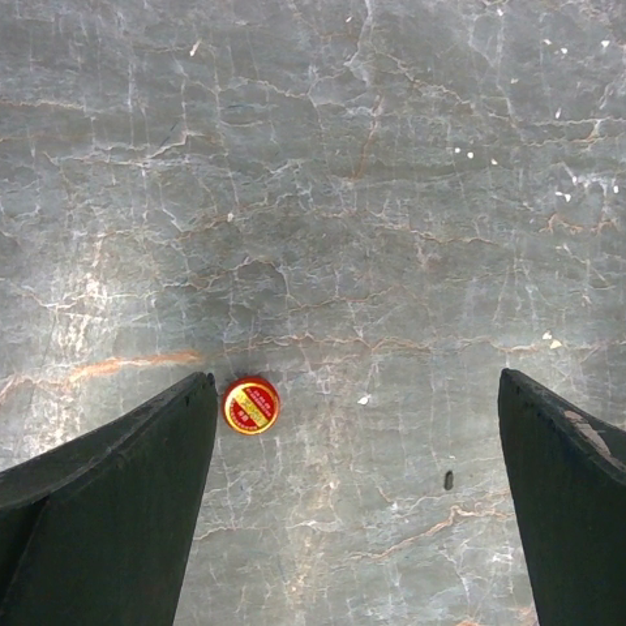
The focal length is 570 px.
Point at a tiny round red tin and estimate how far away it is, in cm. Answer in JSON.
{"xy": [251, 401], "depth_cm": 25.2}
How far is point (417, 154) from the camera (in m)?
0.273
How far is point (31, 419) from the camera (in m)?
0.234
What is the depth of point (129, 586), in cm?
9.3
